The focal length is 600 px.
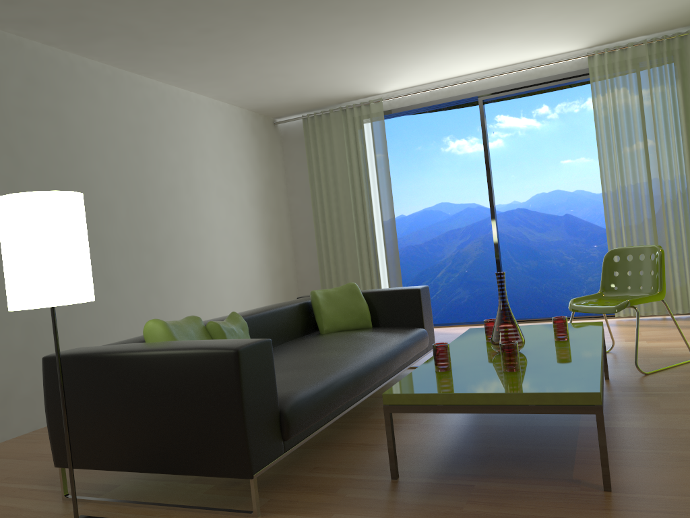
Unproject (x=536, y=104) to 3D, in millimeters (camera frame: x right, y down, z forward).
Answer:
(3828, -3086, 11975)

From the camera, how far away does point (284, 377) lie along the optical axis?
9.29 feet

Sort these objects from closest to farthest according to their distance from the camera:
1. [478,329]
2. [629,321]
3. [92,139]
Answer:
[478,329]
[92,139]
[629,321]

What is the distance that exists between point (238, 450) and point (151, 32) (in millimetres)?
3250

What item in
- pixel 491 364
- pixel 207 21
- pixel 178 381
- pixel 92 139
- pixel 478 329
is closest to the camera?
pixel 178 381

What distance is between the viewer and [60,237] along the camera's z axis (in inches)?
81.1

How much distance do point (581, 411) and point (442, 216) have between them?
10620 millimetres

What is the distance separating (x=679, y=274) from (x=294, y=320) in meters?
3.75

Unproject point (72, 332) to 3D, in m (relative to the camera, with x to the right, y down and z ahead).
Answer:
(-1.93, 0.52, 4.23)

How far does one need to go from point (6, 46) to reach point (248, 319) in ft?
8.08

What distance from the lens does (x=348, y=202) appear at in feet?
22.5

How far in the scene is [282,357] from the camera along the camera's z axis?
3407mm

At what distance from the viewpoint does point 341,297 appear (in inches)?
170

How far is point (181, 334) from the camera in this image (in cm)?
275

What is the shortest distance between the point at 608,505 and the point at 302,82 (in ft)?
15.8

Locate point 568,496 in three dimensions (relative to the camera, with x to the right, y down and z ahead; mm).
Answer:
(774, 820, 2070)

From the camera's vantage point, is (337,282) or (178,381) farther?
(337,282)

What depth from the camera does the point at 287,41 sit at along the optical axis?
471 centimetres

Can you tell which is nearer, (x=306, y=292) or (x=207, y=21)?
(x=207, y=21)

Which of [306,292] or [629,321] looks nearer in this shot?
[629,321]

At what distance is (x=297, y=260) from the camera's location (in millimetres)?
7297

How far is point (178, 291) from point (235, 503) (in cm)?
323

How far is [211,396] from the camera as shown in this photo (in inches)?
86.6
